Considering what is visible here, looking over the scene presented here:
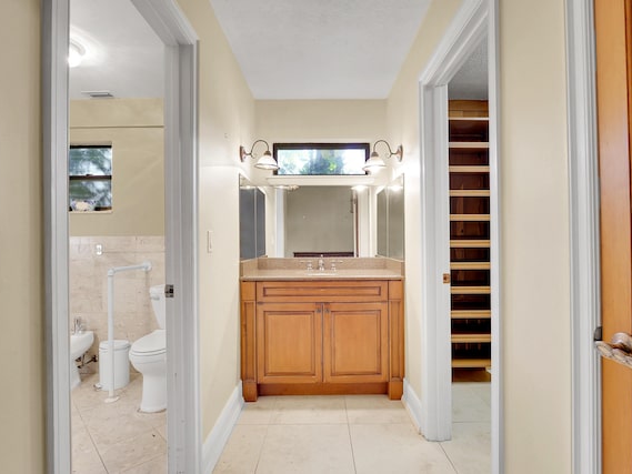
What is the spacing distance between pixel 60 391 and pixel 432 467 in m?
1.81

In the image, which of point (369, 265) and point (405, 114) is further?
point (369, 265)

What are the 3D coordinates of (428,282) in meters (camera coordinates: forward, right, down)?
(2.13, 0.67, 0.27)

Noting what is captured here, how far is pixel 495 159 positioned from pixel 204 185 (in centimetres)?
139

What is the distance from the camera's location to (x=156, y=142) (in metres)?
3.18

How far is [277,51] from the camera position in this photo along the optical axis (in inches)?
97.7

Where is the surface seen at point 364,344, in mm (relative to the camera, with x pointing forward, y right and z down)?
(2698, 372, 818)

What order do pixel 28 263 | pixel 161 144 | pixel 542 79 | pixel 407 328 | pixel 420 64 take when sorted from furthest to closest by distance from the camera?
pixel 161 144 → pixel 407 328 → pixel 420 64 → pixel 542 79 → pixel 28 263

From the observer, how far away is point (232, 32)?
227 centimetres

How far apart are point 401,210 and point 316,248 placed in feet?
3.04

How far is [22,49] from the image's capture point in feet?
2.51

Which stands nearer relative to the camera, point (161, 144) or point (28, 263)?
point (28, 263)

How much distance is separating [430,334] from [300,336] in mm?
1004

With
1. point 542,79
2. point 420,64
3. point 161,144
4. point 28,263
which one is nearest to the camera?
point 28,263

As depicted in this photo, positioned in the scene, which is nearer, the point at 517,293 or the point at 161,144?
the point at 517,293

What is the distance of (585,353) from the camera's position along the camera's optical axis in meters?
0.86

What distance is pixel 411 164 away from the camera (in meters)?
2.45

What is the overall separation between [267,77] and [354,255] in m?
1.71

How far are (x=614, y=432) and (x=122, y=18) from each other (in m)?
2.75

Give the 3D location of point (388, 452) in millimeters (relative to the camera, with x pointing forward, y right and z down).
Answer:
(2004, 409, 1217)

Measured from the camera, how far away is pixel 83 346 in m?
2.94

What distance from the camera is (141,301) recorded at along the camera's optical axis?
122 inches

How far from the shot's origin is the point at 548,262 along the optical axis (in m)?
1.00
